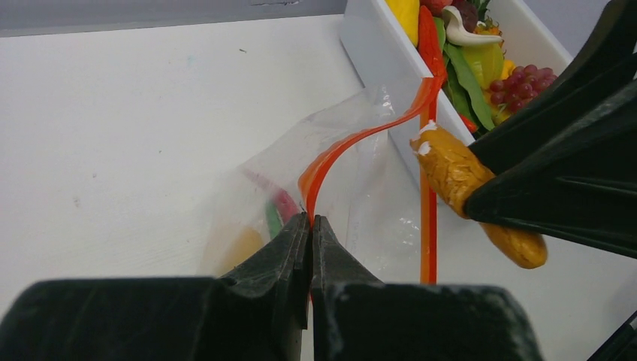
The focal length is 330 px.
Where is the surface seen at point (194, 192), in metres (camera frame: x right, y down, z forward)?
(-0.156, 0.010, 0.395)

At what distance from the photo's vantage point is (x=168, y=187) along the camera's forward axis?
389 millimetres

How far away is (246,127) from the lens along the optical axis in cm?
46.0

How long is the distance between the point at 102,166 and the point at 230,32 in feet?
0.983

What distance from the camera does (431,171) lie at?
16.8cm

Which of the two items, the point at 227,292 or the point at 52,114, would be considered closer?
the point at 227,292

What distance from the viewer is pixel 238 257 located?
1.225 feet

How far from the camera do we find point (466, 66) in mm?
466

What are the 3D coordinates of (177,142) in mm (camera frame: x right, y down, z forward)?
(-188, -54, 421)

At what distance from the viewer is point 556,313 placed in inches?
17.91

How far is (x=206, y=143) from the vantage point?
431 millimetres

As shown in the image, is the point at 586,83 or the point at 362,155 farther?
the point at 362,155

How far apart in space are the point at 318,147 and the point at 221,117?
14.3 cm

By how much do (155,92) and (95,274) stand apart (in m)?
0.248

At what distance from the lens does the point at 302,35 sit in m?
0.586

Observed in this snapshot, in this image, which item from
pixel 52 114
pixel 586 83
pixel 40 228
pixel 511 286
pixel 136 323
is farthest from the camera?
pixel 511 286

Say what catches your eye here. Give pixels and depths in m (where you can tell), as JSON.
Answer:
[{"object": "bag", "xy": [353, 173], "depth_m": 0.466}, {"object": "zipper strip", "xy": [351, 140]}]

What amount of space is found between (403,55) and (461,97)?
0.098 meters
